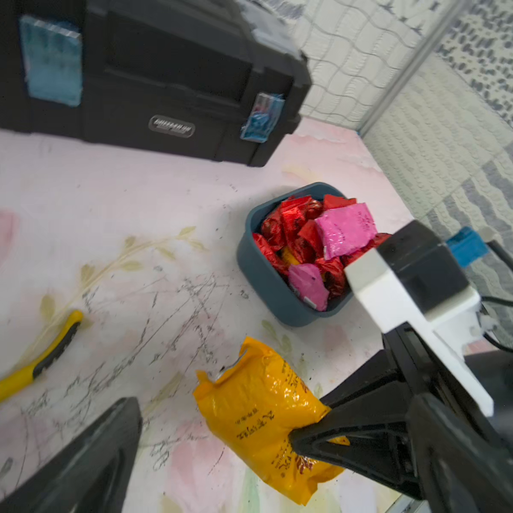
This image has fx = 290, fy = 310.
(1) If this image were projected onto a thin translucent screen, which side of the pink packet at column 347, row 228 would the yellow packet at column 259, row 403 seem to be on, left or right, to someone standing behind the screen?
A. right
B. left
Solution: A
(2) If the camera fired its flash, would the pink packet at column 347, row 228 catch less of that light than the yellow packet at column 259, row 403?
A. no
B. yes
Solution: B
(3) If you sort the pink packet at column 347, row 228 and the yellow packet at column 259, row 403 by negative x ascending, which is at index 0, the pink packet at column 347, row 228 or the yellow packet at column 259, row 403?
A. the yellow packet
B. the pink packet
Solution: B
(4) If the yellow packet at column 259, row 403 were put where the pink packet at column 347, row 228 is and the pink packet at column 347, row 228 where the yellow packet at column 259, row 403 is, would the pink packet at column 347, row 228 be moving toward the camera?
A. no
B. yes
Solution: B
(5) Where would you grab the storage box at column 173, row 66, its right or left side, to pull it in toward the middle of the image?
A. right
B. left
Solution: A
